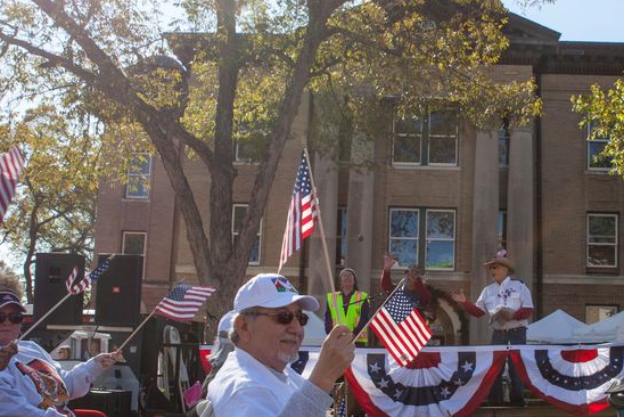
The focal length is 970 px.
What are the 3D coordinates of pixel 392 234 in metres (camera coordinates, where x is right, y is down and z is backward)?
(2.74, 0.87, -32.79)

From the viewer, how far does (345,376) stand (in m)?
11.3

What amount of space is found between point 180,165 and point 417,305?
8.10m

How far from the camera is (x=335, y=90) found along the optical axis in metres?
21.8

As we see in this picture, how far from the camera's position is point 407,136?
3321 cm

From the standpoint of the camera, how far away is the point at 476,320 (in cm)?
2959

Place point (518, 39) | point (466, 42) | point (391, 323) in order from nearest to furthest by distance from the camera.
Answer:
point (391, 323), point (466, 42), point (518, 39)

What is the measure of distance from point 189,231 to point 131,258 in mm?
1892

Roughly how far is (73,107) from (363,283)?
1428 cm

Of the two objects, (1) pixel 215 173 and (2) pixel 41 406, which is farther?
(1) pixel 215 173

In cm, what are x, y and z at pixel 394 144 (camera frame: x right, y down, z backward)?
(285, -221, -3324)

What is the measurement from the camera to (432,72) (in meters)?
19.4

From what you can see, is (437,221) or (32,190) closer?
(437,221)

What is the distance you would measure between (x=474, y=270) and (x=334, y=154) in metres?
8.78

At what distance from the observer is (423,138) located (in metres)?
33.2

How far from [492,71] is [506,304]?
20.7m

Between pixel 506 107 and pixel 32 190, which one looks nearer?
pixel 506 107

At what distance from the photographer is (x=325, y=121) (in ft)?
73.1

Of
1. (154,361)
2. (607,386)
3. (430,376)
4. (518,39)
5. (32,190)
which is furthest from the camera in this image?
(32,190)

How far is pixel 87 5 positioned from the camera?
17223 mm

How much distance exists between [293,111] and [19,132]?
16.7ft

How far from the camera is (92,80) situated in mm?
17164

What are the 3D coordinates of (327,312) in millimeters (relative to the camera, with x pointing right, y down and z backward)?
(272, 1798, -16681)
